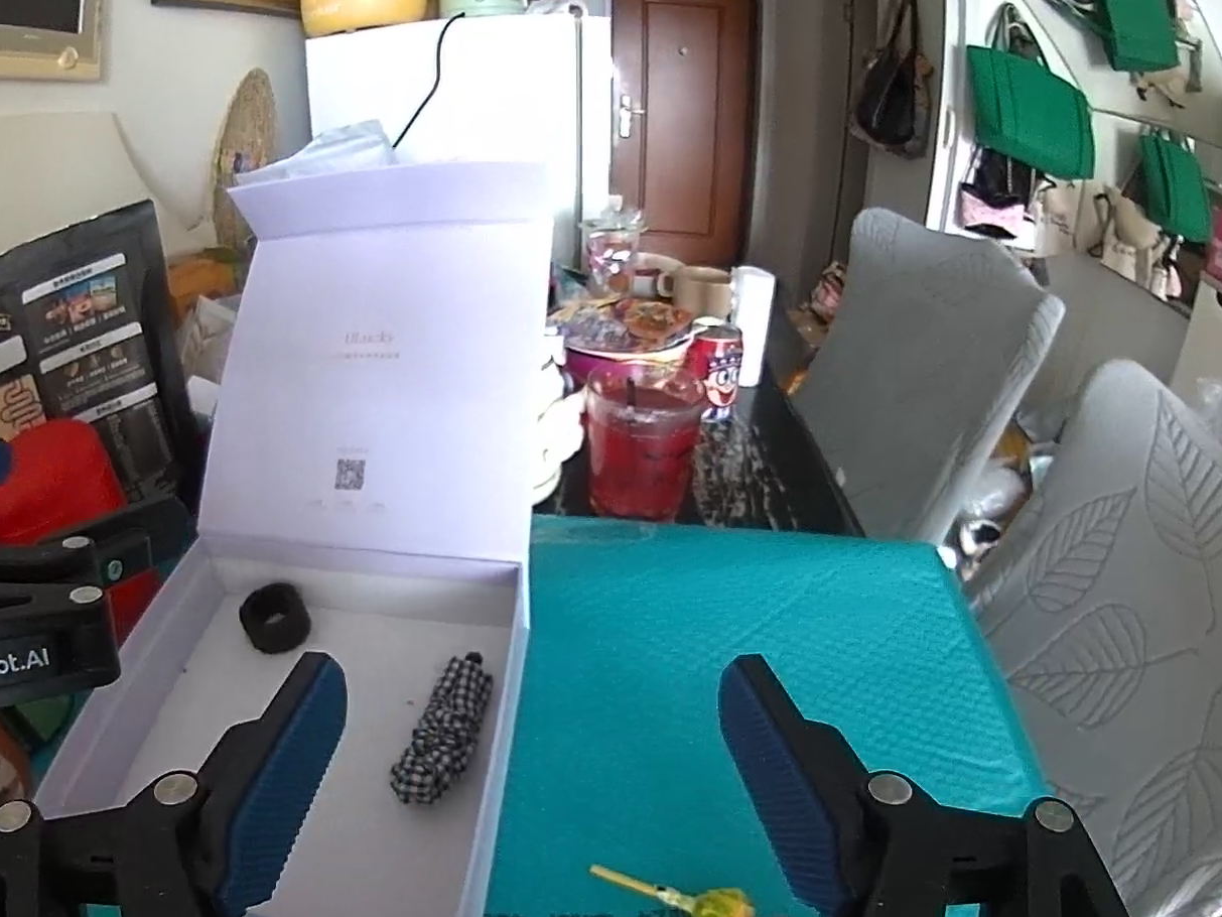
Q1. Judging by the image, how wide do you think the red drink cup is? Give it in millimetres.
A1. 76

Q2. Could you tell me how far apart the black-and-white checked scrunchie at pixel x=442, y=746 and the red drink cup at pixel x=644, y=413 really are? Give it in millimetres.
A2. 245

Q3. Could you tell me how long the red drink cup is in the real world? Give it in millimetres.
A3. 115

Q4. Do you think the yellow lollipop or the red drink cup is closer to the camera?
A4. yellow lollipop

